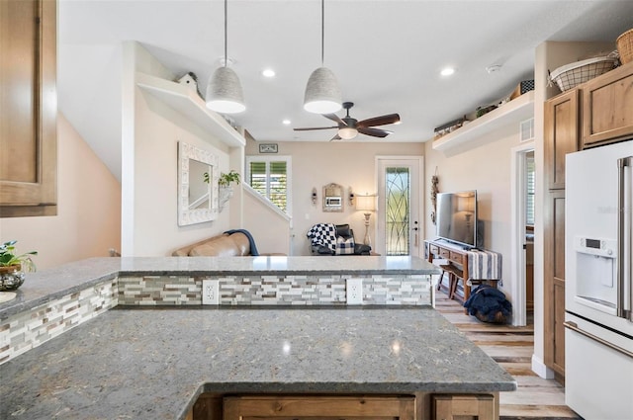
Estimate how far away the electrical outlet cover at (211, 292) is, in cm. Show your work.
Edge pixels: (210, 279), (210, 305)
Real size ≈ 12.2 cm
Apparent size = 305 − 279 = 26 px
Focal length ≈ 320 px
Depth = focal length × real size / apparent size = 320 × 12.2 / 26 = 150.2 cm
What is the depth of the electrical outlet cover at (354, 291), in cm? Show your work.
Edge pixels: (354, 278), (354, 304)
Real size ≈ 12.7 cm
Apparent size = 304 − 278 = 26 px
Depth = focal length × real size / apparent size = 320 × 12.7 / 26 = 156.3 cm
